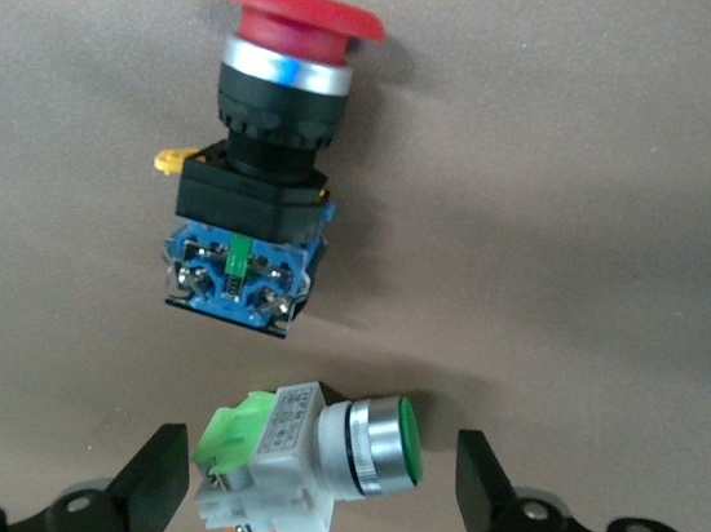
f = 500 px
| depth of the green-capped white button seen at [313, 459] | 5.3 in |
| Euclidean the red mushroom-cap switch seen at [261, 184]–the green-capped white button seen at [313, 459] | 2.9 in |
| farther from camera (point [588, 111] vs point [148, 398]) | point [148, 398] |
